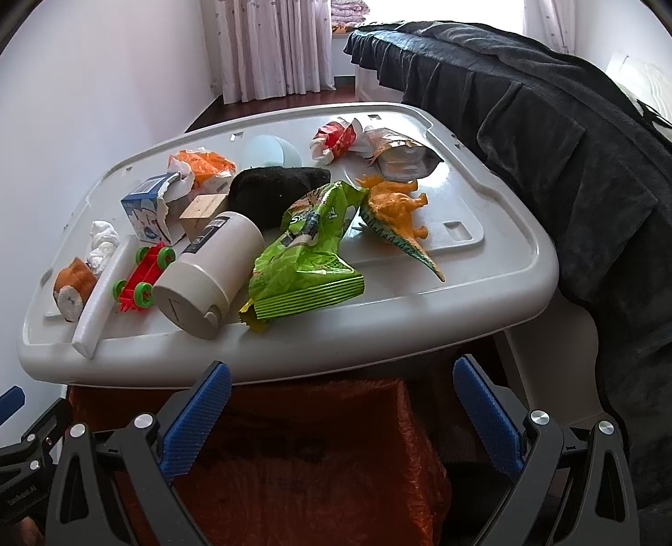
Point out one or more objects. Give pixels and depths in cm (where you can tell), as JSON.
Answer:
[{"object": "dark-covered bed", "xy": [586, 176]}, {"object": "green snack bag", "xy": [304, 261], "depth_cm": 13.8}, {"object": "black cloth", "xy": [277, 190], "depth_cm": 21.0}, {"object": "torn blue milk carton", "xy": [149, 214], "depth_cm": 22.1}, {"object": "white table", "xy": [510, 261], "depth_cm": 20.9}, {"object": "red-white wrapper", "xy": [335, 138], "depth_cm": 31.8}]

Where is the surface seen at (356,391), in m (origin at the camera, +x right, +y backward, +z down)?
(0.015, -0.199, 0.091)

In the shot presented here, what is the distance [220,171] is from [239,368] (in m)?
0.208

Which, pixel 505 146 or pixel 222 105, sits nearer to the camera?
pixel 505 146

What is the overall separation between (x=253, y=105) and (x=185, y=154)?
1774 mm

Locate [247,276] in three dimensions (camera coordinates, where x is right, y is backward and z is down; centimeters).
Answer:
(-6.1, -18.4, 0.2)

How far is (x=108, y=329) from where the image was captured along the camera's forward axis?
0.181 metres

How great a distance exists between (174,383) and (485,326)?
0.747 ft

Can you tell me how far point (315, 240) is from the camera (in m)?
0.150

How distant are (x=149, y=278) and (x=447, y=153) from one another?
374mm

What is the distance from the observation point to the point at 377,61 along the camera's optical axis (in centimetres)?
71.7

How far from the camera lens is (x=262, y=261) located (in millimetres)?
152

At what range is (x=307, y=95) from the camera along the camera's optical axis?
171.5 centimetres

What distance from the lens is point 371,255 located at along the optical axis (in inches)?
8.58

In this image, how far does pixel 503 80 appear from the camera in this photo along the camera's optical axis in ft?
0.843

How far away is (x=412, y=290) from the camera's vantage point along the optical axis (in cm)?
19.5

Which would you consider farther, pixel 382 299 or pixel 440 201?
pixel 440 201

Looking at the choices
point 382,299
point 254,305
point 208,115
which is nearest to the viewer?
point 254,305
